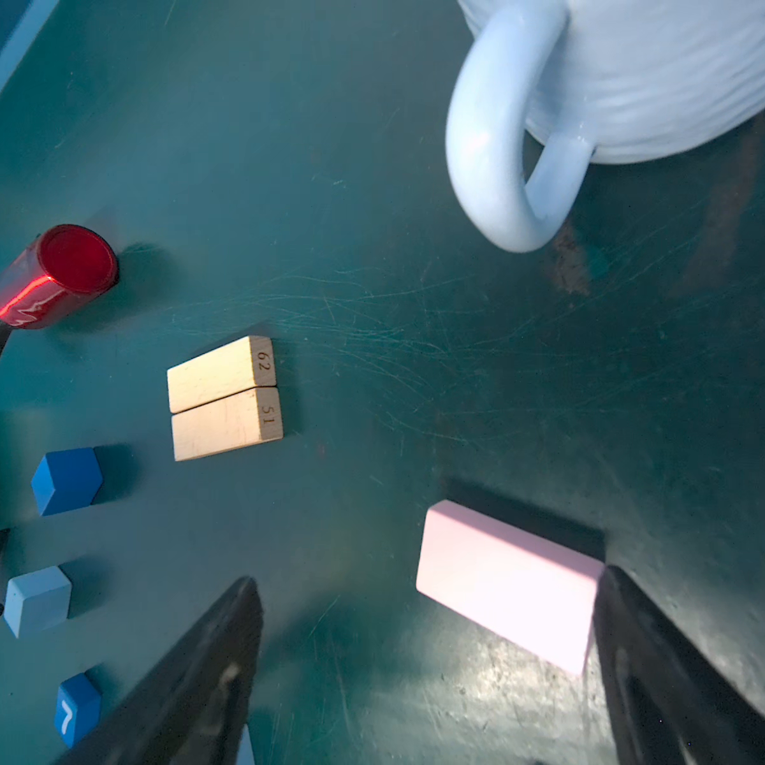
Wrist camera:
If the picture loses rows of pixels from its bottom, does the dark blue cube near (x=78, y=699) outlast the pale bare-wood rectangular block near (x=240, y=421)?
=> no
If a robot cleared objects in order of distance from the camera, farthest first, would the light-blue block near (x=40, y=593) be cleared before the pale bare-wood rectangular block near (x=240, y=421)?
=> yes
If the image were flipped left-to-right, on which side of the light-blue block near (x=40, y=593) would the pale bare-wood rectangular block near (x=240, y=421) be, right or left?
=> left
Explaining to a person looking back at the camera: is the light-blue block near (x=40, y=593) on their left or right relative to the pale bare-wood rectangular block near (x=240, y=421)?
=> right
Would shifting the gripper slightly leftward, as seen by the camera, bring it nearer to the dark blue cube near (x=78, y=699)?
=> yes
